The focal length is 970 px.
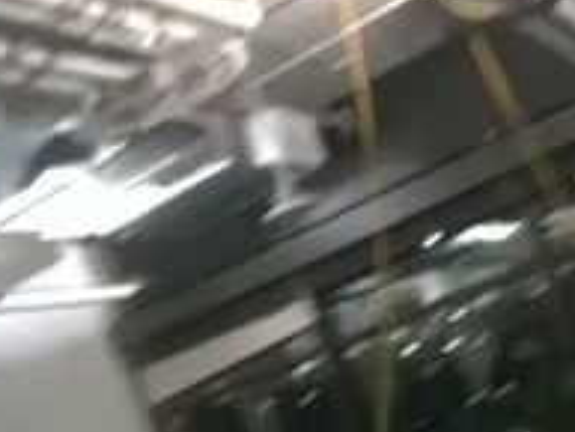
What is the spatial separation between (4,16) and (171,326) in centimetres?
222.1

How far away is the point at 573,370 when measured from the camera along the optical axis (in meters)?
4.366

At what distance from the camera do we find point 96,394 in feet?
17.200

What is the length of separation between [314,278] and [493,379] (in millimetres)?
1052

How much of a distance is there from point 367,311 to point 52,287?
1.704 meters

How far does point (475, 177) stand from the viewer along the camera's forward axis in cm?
461.4

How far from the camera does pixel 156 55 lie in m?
4.095

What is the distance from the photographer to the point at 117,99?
14.156 ft

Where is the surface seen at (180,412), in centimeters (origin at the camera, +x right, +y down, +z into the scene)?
(-58.4, 108.3, 525.8)

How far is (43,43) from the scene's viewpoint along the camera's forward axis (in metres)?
3.774

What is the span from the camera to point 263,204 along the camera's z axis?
5075 mm

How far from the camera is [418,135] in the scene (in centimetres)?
474.8

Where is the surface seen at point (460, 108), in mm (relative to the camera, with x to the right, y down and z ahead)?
(828, -501, 4652)

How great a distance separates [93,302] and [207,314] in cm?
67.8

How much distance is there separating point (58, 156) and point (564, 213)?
227.6 cm

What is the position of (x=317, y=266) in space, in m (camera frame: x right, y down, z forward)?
(0.158, 0.267, 4.959)

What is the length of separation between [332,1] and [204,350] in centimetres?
201.9

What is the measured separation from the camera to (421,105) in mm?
4739
